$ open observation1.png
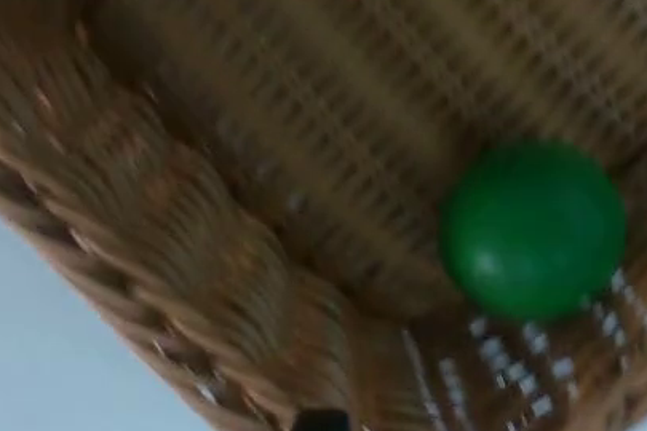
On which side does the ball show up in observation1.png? right
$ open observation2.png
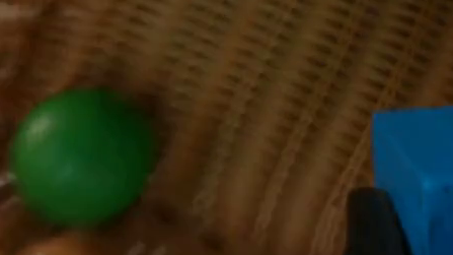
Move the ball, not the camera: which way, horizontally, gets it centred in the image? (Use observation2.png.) right
